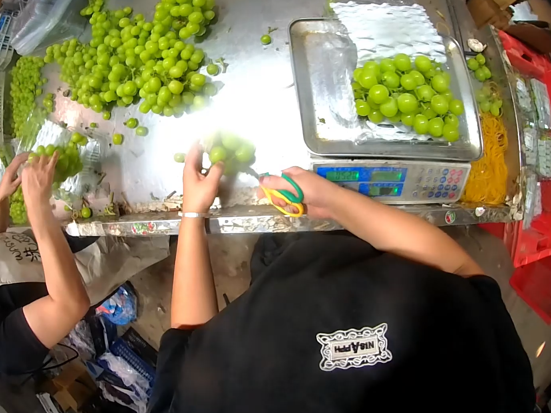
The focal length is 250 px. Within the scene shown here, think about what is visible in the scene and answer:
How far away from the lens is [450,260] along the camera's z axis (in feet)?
0.855

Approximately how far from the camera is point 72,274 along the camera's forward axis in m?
0.307

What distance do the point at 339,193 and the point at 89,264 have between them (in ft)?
2.008

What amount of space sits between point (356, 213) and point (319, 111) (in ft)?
0.519

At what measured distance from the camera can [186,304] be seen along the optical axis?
332mm

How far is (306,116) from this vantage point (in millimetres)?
342

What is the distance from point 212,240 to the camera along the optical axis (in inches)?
56.47

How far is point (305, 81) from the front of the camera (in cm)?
33.8

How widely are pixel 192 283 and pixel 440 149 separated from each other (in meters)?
0.439

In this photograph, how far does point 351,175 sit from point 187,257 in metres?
0.292

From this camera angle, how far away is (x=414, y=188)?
15.56 inches

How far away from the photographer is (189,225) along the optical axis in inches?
14.40

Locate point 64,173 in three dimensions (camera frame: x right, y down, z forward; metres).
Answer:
(-0.451, -0.082, 0.380)

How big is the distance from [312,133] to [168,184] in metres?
0.325

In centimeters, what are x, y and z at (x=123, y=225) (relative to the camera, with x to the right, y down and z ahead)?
(-31.6, 3.8, 43.9)

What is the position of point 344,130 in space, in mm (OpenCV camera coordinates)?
(105, -113, 347)

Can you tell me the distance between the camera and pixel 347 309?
0.185 m
